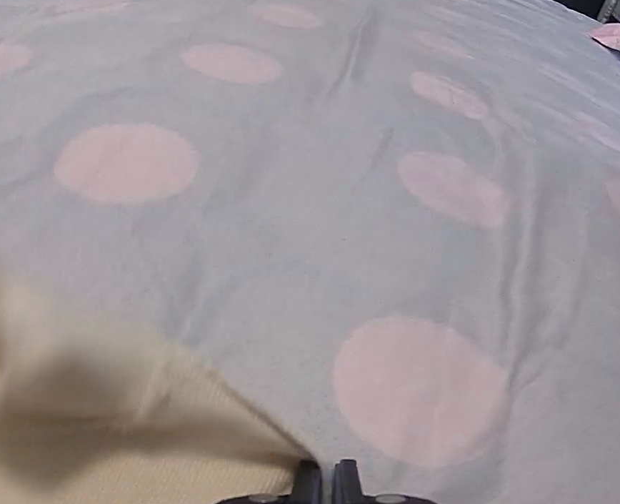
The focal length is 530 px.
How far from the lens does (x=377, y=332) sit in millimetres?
204

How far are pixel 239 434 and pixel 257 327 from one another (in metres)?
0.058

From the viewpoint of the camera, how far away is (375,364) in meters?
0.191

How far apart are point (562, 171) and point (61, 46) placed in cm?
37.7

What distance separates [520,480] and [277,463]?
3.62 inches

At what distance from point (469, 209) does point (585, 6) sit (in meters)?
2.142

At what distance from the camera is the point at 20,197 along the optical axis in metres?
0.215

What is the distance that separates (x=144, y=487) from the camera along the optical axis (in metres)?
0.125

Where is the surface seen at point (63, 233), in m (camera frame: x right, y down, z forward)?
(-0.101, -0.011, 0.204)

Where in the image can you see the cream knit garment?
(53, 379)

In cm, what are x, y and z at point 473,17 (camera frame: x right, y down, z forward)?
(22.1, -33.5, 67.1)

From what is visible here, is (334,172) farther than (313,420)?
Yes

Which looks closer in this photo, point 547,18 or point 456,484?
point 456,484

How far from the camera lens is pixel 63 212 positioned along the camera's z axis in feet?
0.701

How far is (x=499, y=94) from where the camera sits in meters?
0.449

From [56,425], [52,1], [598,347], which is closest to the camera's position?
[56,425]

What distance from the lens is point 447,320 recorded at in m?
0.217

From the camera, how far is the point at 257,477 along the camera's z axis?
0.436ft
